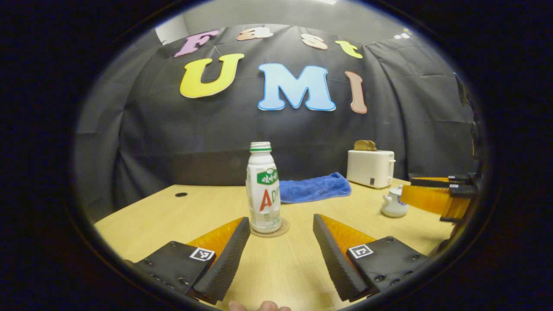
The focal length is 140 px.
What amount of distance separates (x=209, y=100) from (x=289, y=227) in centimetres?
61.9

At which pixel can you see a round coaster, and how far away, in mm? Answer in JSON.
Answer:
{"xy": [283, 230], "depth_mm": 257}

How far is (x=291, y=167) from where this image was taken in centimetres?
60.6

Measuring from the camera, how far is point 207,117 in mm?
529

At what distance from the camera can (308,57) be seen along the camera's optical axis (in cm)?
54.7

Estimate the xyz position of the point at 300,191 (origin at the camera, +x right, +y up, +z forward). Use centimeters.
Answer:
(7.0, -12.4, 44.1)

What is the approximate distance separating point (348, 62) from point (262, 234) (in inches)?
40.11

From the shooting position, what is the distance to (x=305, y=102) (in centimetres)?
57.1

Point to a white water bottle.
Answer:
(263, 190)

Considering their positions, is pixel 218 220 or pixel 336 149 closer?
pixel 218 220

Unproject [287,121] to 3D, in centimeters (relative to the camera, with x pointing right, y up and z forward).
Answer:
(3.4, 17.4, 57.2)

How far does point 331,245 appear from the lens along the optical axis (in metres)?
0.077

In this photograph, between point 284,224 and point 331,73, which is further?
point 331,73

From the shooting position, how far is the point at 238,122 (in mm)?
548

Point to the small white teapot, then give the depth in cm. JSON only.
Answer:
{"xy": [392, 204], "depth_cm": 22.7}

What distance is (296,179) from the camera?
2.023 feet

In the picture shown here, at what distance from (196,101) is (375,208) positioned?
82.0 cm

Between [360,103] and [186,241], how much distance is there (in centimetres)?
93.8

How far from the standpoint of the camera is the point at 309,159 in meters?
0.609

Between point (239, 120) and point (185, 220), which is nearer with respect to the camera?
point (185, 220)
